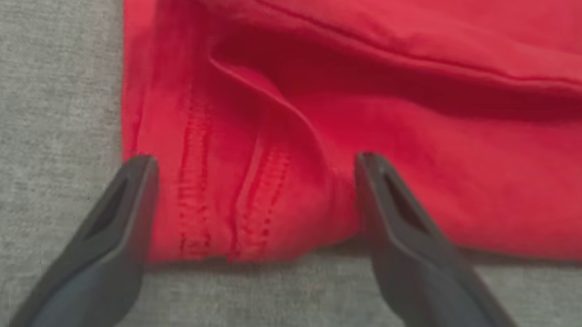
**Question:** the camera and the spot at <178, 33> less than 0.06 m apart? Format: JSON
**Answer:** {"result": false}

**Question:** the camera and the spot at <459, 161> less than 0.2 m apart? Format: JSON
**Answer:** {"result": true}

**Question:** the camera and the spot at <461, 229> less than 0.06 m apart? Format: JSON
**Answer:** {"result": false}

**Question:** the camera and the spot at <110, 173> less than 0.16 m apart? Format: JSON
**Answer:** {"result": true}

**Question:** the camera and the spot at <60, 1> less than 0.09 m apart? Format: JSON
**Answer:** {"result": false}

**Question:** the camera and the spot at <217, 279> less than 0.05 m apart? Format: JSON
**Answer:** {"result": false}

